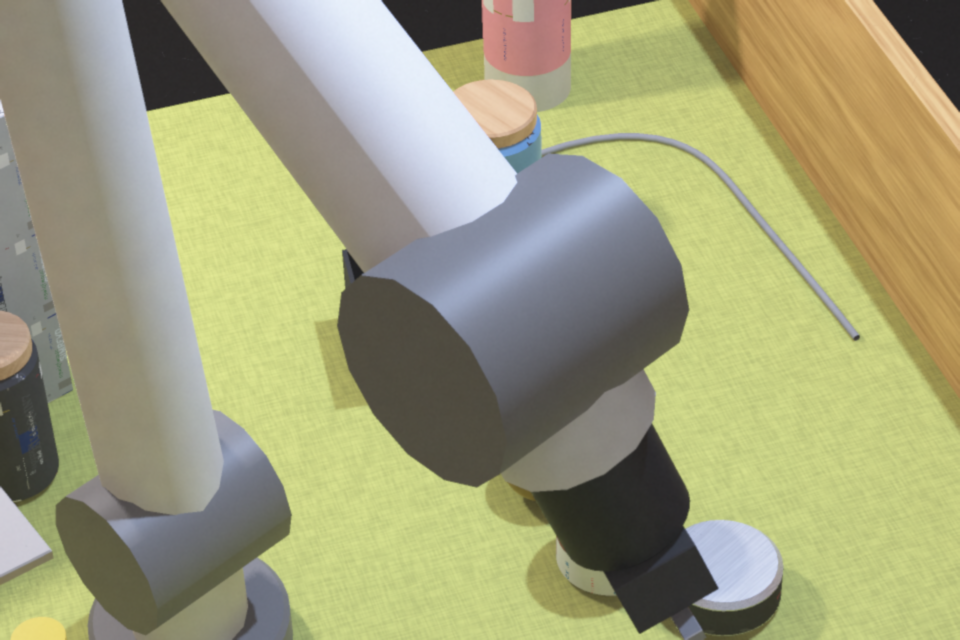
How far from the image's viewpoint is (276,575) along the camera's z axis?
1.78 m

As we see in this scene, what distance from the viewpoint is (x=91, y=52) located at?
1.43 metres

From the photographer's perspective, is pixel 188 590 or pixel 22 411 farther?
pixel 22 411

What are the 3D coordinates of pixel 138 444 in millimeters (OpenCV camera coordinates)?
(-215, 78, 1597)

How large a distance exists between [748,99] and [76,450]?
682 millimetres

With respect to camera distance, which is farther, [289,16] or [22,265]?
[22,265]

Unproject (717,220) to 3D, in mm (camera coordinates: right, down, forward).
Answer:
(196, -82, 2101)

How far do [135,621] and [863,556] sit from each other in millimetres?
524

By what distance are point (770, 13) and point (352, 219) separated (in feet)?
3.51

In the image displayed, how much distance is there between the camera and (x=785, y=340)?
199.1 centimetres

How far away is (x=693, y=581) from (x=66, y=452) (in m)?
0.84

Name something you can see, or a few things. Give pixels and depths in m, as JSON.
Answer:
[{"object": "can", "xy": [737, 577], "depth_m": 1.763}]

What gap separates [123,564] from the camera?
1636 millimetres

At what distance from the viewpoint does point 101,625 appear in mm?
1746

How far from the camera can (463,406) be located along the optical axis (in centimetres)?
108.5

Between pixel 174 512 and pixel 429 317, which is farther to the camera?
pixel 174 512

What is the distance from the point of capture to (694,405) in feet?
6.37

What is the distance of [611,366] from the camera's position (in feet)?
3.63
